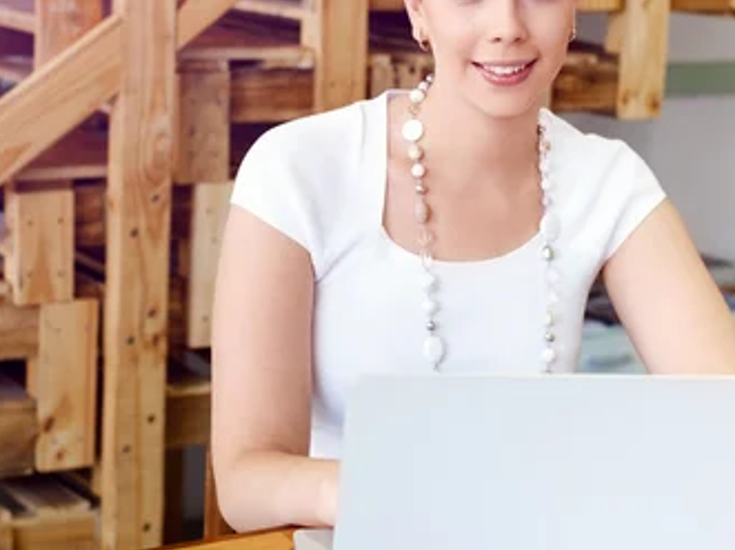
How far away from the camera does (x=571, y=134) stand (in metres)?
2.01

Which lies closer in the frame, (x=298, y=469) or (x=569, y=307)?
(x=298, y=469)

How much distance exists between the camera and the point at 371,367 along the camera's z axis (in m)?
1.88

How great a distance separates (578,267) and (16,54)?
1.81 m

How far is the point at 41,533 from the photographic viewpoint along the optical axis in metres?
2.96

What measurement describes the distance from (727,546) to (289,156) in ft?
2.76

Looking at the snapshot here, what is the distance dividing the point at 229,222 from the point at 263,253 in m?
0.07

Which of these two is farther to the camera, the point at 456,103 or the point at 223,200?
the point at 223,200

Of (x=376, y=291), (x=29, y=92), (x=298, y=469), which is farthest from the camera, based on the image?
(x=29, y=92)

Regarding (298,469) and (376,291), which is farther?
(376,291)

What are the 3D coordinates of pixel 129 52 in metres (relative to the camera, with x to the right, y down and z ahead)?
(-0.38, -0.36, 2.78)

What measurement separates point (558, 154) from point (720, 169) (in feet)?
7.36

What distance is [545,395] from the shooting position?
3.51 feet

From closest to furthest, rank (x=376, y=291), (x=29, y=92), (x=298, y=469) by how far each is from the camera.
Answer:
(x=298, y=469) < (x=376, y=291) < (x=29, y=92)

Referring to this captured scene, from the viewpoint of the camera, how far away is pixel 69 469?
3.00 m

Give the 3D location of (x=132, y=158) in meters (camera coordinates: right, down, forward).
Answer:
(-0.39, -0.19, 2.81)

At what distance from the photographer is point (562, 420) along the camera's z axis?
1.08 meters

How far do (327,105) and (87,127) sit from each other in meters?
0.51

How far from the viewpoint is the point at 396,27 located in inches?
133

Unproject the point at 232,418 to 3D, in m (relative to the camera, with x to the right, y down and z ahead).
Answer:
(-0.14, 0.14, 1.74)

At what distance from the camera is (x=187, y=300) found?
2974 mm

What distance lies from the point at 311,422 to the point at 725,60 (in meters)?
2.43

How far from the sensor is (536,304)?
192 centimetres
